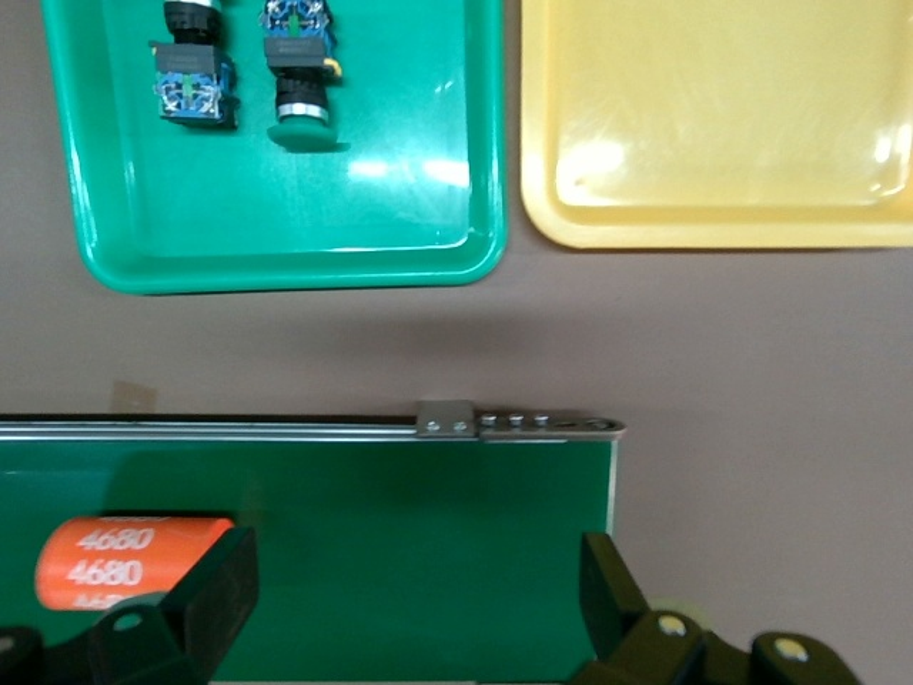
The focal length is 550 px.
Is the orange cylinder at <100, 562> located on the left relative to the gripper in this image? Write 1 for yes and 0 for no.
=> 1
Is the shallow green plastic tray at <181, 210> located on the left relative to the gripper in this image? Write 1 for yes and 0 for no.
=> 1
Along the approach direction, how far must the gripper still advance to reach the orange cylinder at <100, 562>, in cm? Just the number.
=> 11.2
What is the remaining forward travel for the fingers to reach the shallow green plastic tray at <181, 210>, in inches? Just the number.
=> 7.7
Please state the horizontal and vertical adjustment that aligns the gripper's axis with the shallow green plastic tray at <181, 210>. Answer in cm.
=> 16.1 left and 12.2 up
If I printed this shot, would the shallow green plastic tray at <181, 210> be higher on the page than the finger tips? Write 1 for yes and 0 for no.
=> 1
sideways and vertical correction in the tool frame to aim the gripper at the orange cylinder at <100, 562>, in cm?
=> 17.3 left and 6.6 down
